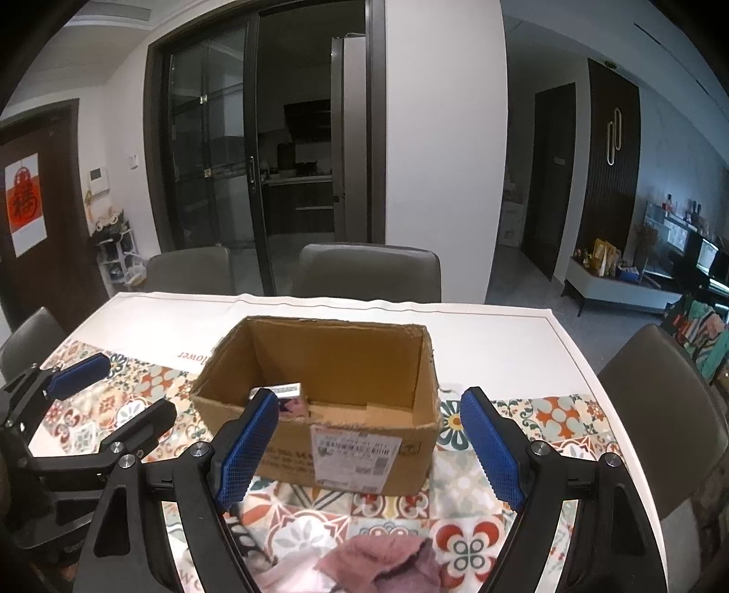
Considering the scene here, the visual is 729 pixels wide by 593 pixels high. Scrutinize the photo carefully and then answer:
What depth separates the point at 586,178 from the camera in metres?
1.605

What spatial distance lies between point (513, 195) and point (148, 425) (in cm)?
380.8

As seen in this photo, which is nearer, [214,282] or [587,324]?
[214,282]

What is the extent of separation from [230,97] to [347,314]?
4.942 feet

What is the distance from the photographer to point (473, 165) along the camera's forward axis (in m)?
1.127

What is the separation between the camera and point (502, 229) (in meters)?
3.099

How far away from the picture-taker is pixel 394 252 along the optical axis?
0.658 meters

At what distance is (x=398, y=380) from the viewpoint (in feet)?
1.170

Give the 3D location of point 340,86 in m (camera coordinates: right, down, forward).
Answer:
(-0.156, -1.241, 1.155)

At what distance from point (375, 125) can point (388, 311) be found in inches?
38.73

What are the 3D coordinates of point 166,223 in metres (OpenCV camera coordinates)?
(-1.391, -0.622, 1.492)

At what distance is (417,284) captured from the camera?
65.3 centimetres

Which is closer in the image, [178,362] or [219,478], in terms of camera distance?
[219,478]

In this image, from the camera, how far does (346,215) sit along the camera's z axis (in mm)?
1546

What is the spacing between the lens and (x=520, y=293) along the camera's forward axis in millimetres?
2177

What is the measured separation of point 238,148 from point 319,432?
1.640 meters

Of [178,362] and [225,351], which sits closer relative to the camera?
[225,351]

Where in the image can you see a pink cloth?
(387, 564)

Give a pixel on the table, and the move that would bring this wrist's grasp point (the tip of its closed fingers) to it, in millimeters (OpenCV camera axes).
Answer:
(501,332), offset (279, 3, 417)
